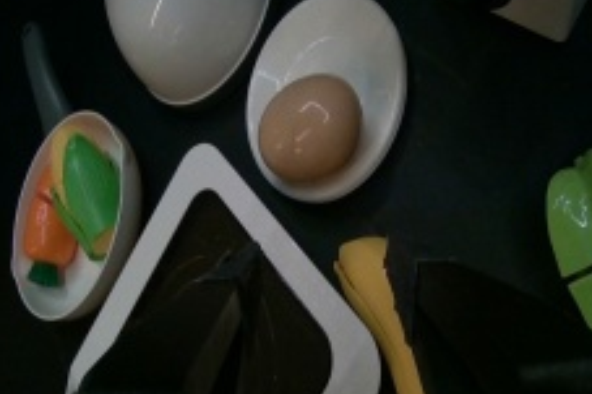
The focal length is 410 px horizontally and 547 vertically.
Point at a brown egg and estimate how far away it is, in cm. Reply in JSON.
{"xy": [311, 129], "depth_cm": 20.9}
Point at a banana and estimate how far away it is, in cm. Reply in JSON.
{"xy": [358, 267], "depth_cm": 19.9}
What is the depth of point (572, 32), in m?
0.191
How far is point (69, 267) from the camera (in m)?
0.322
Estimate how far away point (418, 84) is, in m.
0.222
